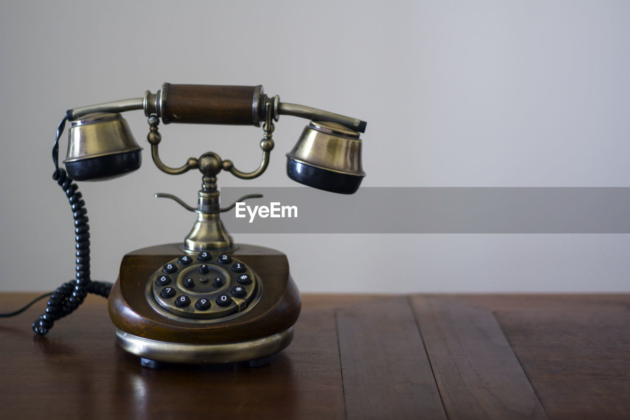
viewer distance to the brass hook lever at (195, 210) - 91.6 cm
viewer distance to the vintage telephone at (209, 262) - 88.5 cm
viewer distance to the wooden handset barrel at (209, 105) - 89.8 cm
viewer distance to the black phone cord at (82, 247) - 95.8 cm
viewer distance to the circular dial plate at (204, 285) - 85.9 cm
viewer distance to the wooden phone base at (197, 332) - 82.8 cm
